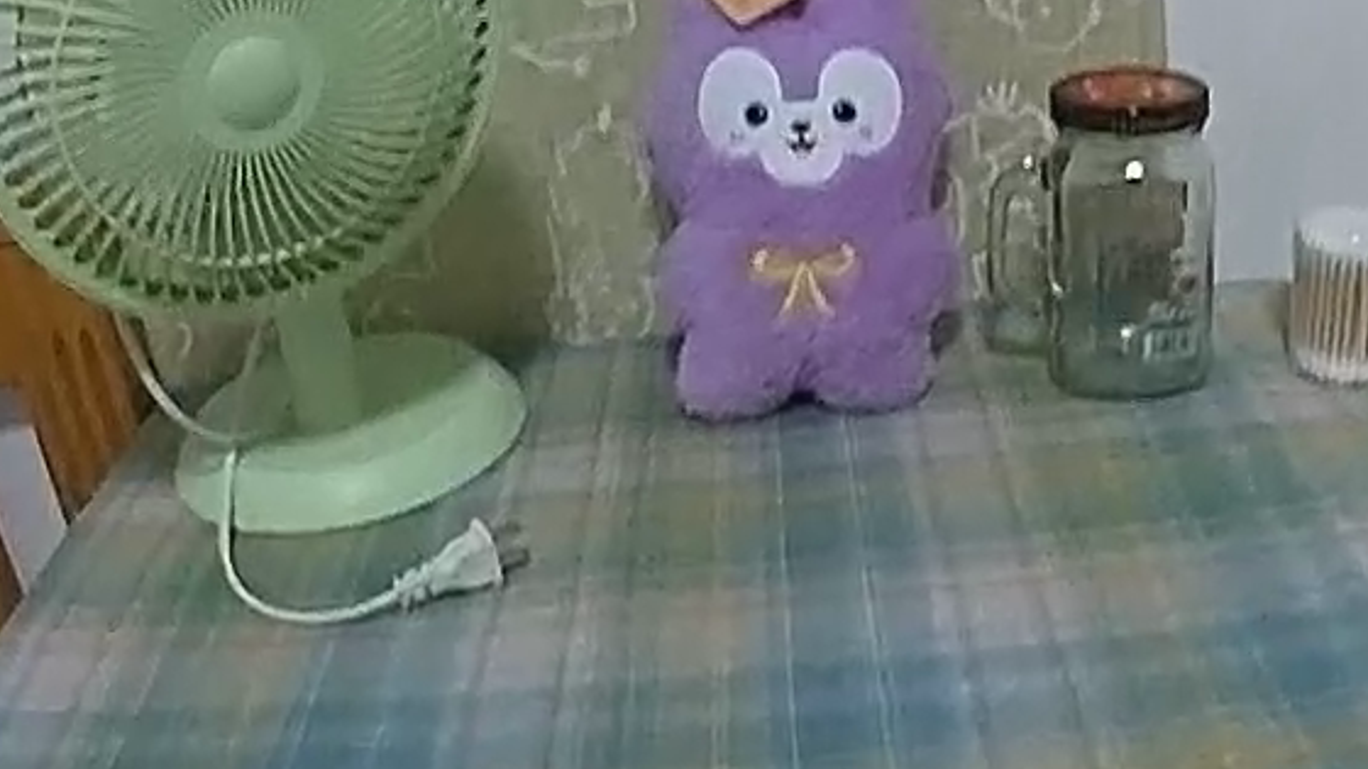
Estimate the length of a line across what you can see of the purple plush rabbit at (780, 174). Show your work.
Physical size: about 12.7 cm
Endpoints: (658, 183), (936, 163)
Size in pixels = sqrt((936 - 658)^2 + (183 - 163)^2) = 279 px
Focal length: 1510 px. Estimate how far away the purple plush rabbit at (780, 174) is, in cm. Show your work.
Depth = focal length * physical size / size in pixels = 1510 * 12.7 / 279 = 68.7 cm
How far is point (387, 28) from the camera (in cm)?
53.0
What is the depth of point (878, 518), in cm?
61.1
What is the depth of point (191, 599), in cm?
57.7
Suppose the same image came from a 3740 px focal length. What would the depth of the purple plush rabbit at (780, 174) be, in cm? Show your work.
Depth = focal length * physical size / size in pixels = 3740 * 12.7 / 279 = 170.2 cm
